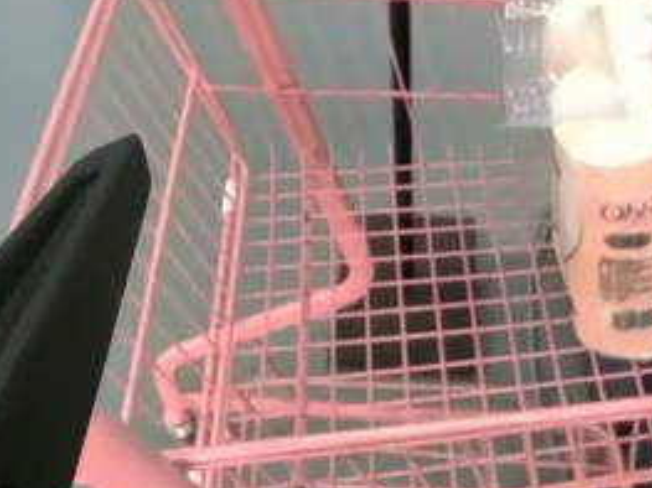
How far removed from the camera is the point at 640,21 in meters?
0.436

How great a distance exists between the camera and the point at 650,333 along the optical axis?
0.497 meters

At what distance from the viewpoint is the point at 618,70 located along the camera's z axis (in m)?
0.420

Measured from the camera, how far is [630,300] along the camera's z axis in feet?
1.551

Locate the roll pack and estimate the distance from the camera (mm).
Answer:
[618, 179], 400 mm

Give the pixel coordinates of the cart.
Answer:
[358,367]
